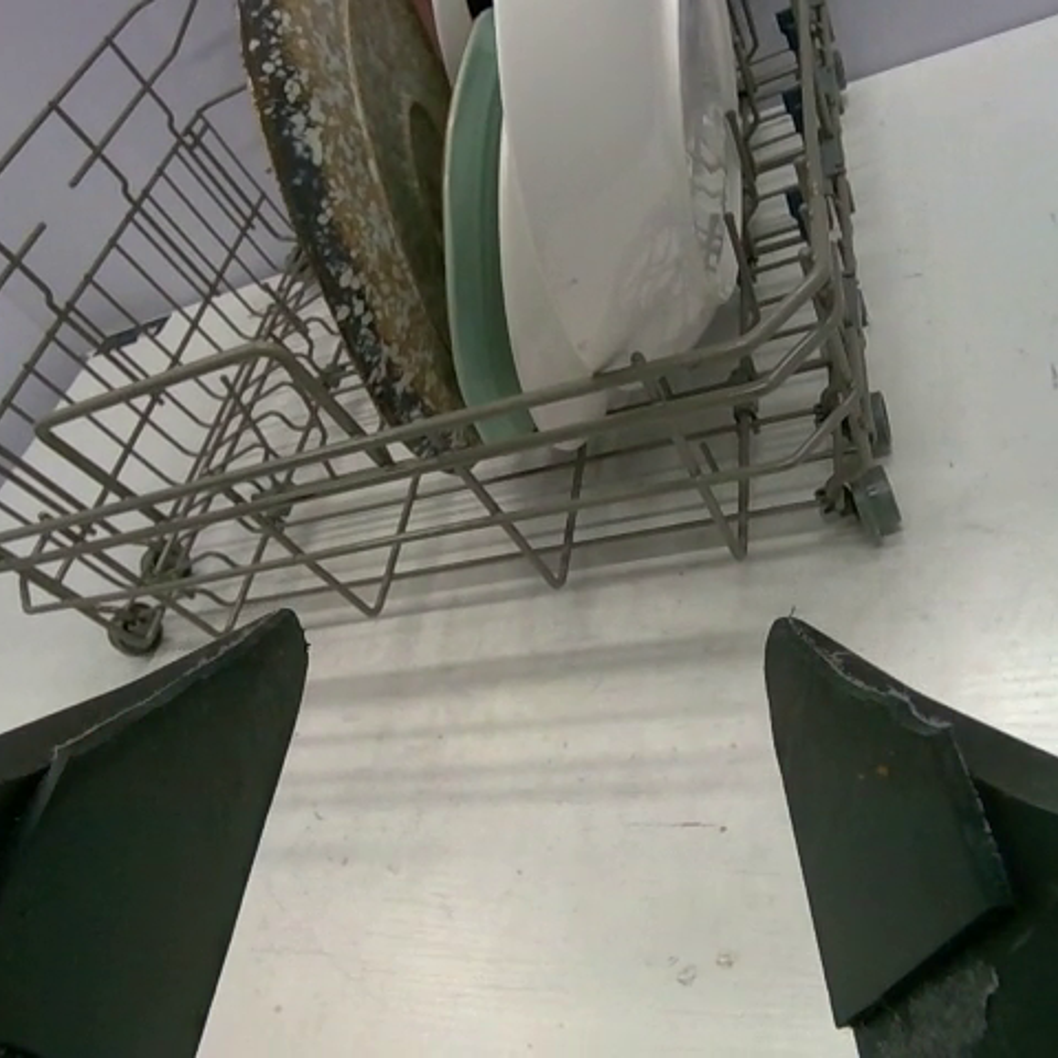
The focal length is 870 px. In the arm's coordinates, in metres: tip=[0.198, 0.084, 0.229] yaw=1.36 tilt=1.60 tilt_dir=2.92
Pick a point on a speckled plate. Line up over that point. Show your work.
Speckled plate: pixel (351, 89)
Spot straight below the gripper: (825, 963)
Gap right in the image ~ -0.065 m
Gap up in the image ~ 0.234 m
Image right, in the arm's axes = (cos(yaw), sin(yaw)) = (cos(1.36), sin(1.36)) = (0.209, 0.978)
Image up, in the arm's axes = (-sin(yaw), cos(yaw)) = (-0.978, 0.209)
Move = gap right * image right + gap up * image up = -0.065 * (0.209, 0.978) + 0.234 * (-0.978, 0.209) = (-0.242, -0.015) m
Target = tip + move = (0.198, 0.084) + (-0.242, -0.015) = (-0.044, 0.069) m
Length of the move = sqrt((-0.242)**2 + (-0.015)**2) = 0.242 m
Lined up to begin with (within 0.02 m)? 0.242 >= 0.02, so no
